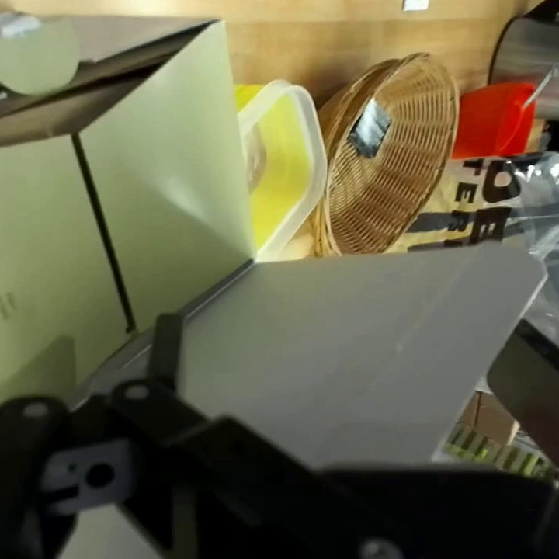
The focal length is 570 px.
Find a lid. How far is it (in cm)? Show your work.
Location: (272, 146)
Edges: (274, 80), (294, 234)
Size in the image = √((294 − 274)² + (234 − 80)²) = 155 px
Physical size ≈ 11.9 cm
Depth = focal length × physical size / size in the image = 570 × 11.9 / 155 = 43.8 cm
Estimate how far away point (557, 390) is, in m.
0.13
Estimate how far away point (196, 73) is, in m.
0.21
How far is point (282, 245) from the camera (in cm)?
45.0
